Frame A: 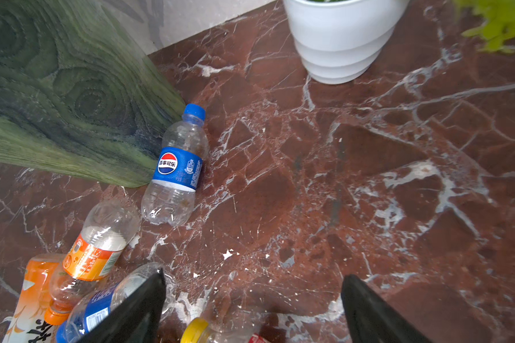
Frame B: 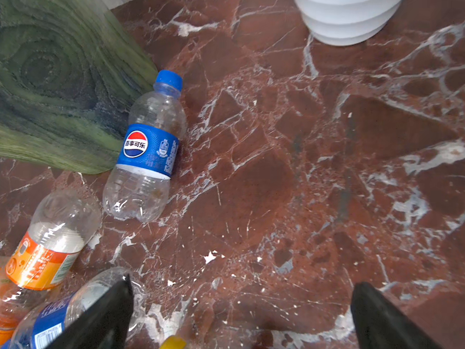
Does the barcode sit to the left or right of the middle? Left.
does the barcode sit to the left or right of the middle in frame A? Left.
